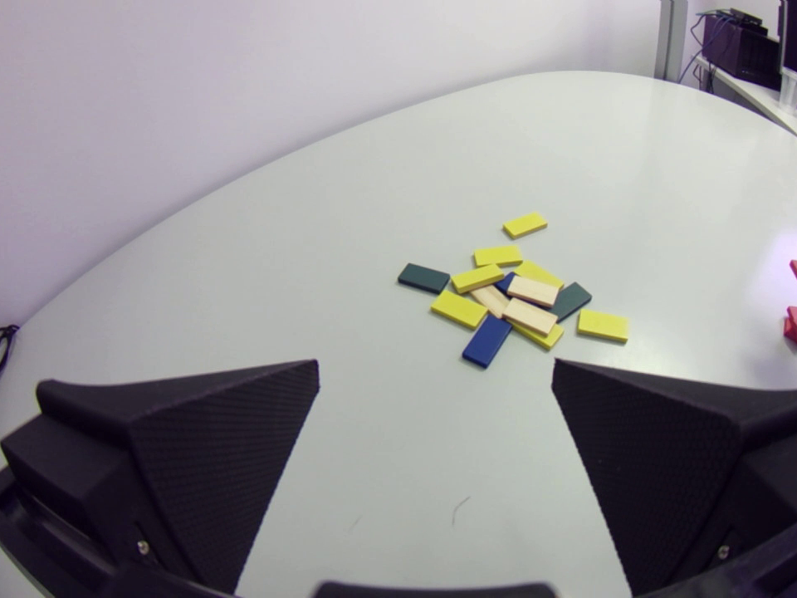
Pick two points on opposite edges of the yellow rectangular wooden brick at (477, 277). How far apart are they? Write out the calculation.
Real size ≈ 4.2 cm
Edges: (454, 285), (500, 270)
Apparent size = √((500 − 454)² + (285 − 270)²) = 48 px
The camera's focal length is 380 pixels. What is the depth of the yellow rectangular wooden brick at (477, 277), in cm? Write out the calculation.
Distance = focal length × real size / apparent size = 380 × 4.2 / 48 = 33.2 cm
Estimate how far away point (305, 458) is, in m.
0.23
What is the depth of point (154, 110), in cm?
41.1
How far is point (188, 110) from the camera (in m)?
0.45
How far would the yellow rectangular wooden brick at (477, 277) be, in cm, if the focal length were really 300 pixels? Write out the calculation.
Distance = focal length × real size / apparent size = 300 × 4.2 / 48 = 26.2 cm
